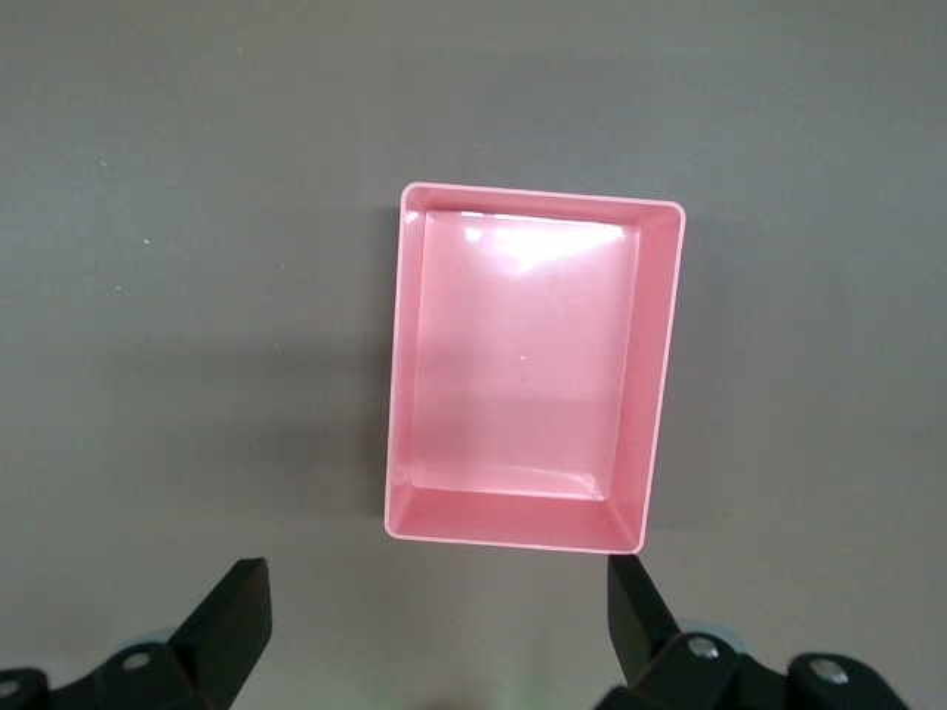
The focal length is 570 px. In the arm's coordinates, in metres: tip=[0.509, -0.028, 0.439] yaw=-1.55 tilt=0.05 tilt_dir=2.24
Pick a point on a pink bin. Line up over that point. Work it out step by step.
Pink bin: pixel (527, 370)
Where the gripper would land: (478, 353)
Error right in the picture ≈ 0.052 m
Error up in the picture ≈ -0.019 m
Picture right, in the arm's axes = (cos(yaw), sin(yaw)) = (cos(-1.55), sin(-1.55)) = (0.021, -1.000)
Picture up, in the arm's axes = (-sin(yaw), cos(yaw)) = (1.000, 0.021)
Move = error right × picture right + error up × picture up = 0.052 × (0.021, -1.000) + (-0.019) × (1.000, 0.021) = (-0.018, -0.052) m
New position = tip + move = (0.509, -0.028) + (-0.018, -0.052) = (0.491, -0.080) m
Length of the move = √((-0.018)² + (-0.052)²) = 0.055 m
Lined up already (within 0.02 m)? 0.055 ≥ 0.02, so no
